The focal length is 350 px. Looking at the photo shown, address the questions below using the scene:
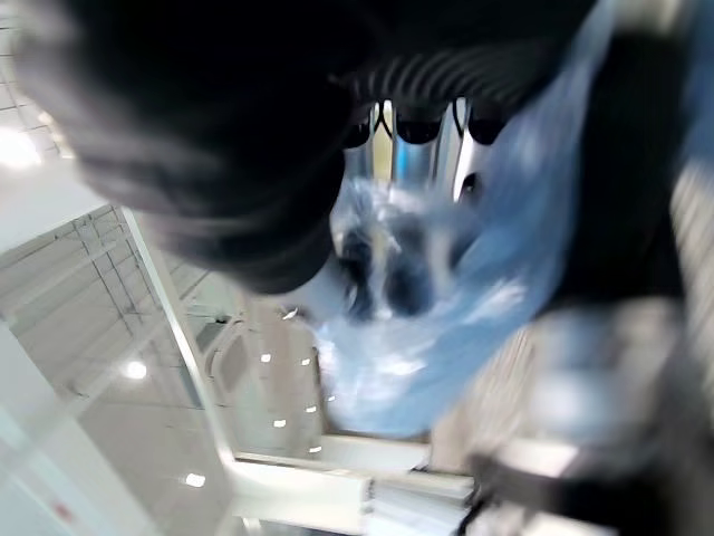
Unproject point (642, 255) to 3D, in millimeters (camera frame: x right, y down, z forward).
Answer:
(125, -13, 145)

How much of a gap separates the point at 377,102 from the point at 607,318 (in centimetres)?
14.9

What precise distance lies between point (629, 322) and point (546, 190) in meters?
0.074

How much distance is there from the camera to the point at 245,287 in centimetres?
9.0

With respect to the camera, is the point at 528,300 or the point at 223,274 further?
the point at 528,300

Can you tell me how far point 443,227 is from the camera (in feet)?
0.356

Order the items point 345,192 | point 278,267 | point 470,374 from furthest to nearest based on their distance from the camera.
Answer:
point 470,374, point 345,192, point 278,267

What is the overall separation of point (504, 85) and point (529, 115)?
45 mm

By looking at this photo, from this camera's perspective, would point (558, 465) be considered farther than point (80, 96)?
Yes

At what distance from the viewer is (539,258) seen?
0.112 m

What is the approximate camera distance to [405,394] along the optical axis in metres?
0.173

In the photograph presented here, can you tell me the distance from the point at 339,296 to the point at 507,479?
10.2 cm

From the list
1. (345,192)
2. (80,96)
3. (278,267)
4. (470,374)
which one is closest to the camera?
(80,96)

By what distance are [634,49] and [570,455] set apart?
0.388 feet

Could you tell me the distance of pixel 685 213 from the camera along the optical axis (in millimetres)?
134

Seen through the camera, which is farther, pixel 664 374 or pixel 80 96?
pixel 664 374

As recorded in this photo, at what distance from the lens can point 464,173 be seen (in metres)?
0.112

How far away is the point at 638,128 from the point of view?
0.281ft

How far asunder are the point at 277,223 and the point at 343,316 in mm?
61

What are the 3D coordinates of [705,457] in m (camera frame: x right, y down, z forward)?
(0.100, 0.047, 0.094)

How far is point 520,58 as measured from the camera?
61 millimetres

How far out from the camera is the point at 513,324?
0.119 metres

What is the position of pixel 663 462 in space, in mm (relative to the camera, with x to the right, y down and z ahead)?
(94, 52, 101)
